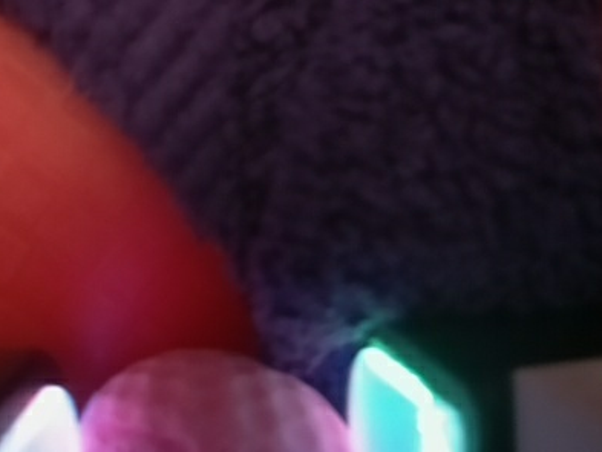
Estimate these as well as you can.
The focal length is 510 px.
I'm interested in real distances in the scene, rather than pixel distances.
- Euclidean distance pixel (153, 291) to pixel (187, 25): 3.3 centimetres
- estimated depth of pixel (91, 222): 5.8 centimetres
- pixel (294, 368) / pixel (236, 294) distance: 1.2 centimetres
